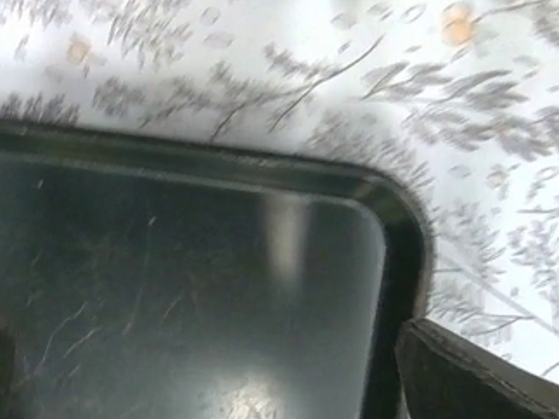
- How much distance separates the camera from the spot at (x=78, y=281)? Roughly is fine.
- The camera is 0.30 m from the spot at (x=78, y=281).
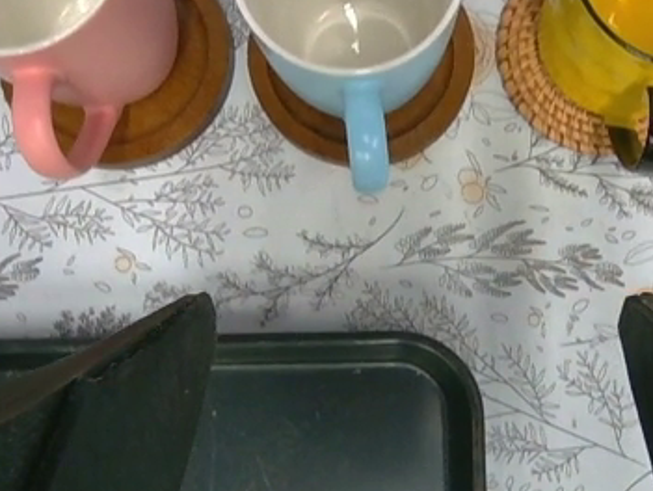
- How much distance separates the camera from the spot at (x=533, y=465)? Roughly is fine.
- The camera is 0.33 m from the spot at (x=533, y=465).
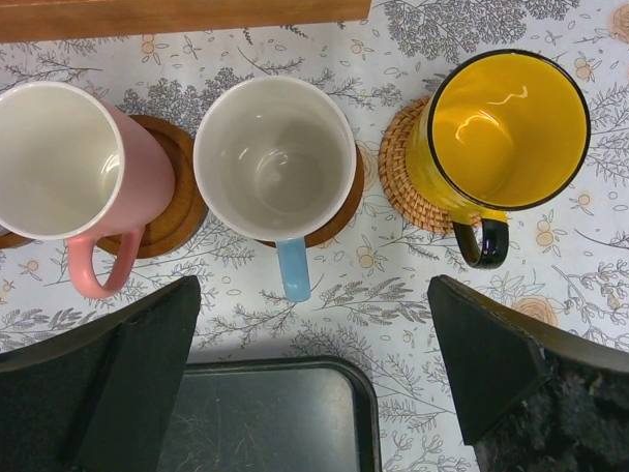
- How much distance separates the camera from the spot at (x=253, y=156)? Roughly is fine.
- The camera is 0.29 m from the spot at (x=253, y=156).
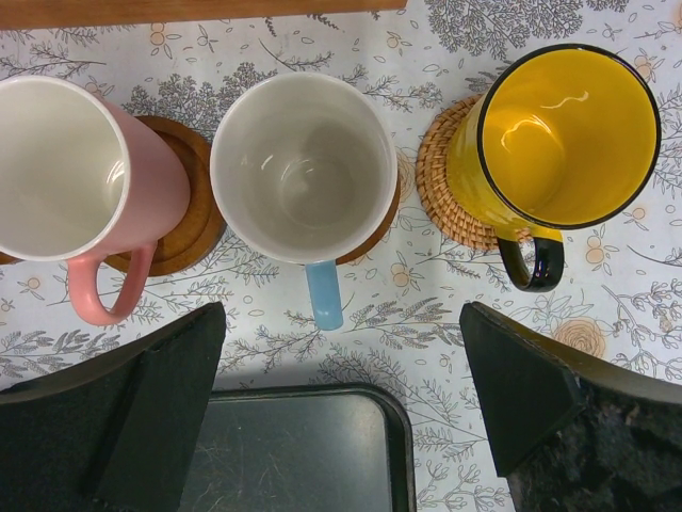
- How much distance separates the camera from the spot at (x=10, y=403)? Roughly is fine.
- The camera is 0.06 m from the spot at (x=10, y=403).
